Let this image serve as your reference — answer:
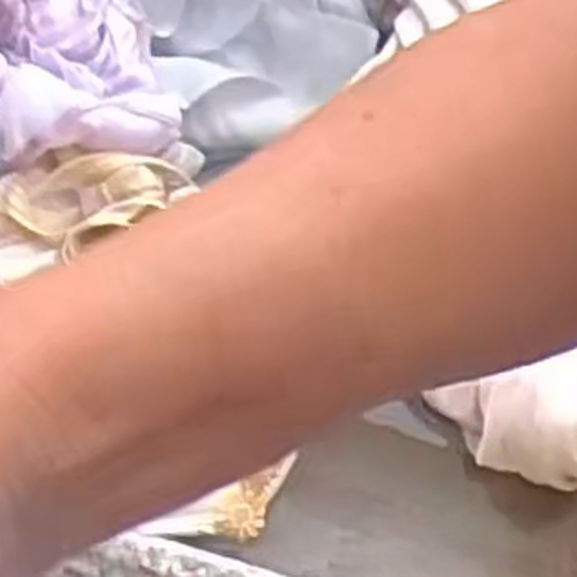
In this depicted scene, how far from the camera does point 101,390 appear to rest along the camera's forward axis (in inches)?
8.04

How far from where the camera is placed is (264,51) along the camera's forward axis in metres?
0.67

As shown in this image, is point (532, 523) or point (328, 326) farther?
point (532, 523)

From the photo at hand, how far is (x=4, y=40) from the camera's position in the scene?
651mm

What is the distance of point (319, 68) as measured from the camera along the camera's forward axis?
0.66 m

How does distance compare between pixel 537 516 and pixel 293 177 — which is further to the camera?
pixel 537 516

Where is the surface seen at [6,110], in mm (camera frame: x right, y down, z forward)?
(-142, -90, 601)

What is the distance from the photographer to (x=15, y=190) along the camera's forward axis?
0.60 metres

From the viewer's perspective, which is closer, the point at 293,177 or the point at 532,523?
the point at 293,177

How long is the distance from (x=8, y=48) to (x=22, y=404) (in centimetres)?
49.6

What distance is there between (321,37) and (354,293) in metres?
0.46

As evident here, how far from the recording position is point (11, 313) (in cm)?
20.3

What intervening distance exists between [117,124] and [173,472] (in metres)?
0.40

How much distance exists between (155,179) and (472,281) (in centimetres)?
37.1

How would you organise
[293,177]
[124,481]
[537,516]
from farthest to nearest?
[537,516] → [293,177] → [124,481]

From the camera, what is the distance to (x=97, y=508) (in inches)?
8.46

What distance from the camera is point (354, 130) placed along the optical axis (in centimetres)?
25.0

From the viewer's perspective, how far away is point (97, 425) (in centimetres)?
20.5

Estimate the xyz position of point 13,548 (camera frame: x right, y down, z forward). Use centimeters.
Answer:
(-4.8, 4.5, 20.1)

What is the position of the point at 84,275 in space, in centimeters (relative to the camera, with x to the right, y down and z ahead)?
(-3.6, -0.2, 21.2)

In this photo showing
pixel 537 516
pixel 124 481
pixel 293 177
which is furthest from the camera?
pixel 537 516

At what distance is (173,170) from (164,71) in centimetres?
7.2

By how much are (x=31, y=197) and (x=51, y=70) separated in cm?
7.1
